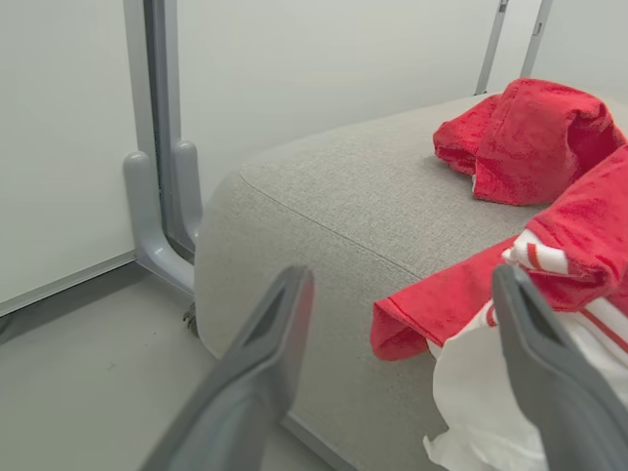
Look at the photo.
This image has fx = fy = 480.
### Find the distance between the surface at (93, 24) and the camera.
64.7 centimetres

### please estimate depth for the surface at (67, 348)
75.7 centimetres

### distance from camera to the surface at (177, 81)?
76.2 centimetres

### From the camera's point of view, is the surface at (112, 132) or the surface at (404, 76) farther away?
the surface at (404, 76)

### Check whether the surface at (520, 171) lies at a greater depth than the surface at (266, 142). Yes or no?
no

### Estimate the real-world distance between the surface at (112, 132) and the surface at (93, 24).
13.9 centimetres

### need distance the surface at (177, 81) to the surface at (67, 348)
41.8 centimetres

